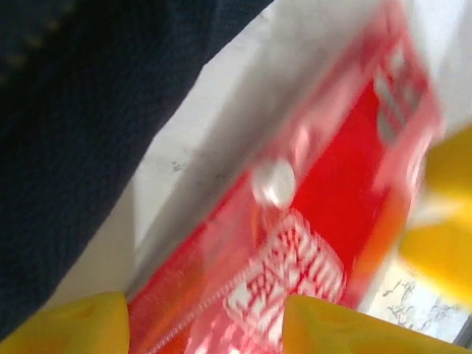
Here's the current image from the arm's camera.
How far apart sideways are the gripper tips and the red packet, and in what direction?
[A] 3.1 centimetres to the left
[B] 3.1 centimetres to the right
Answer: [B] 3.1 centimetres to the right
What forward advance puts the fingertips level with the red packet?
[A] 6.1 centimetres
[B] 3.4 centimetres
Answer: [B] 3.4 centimetres
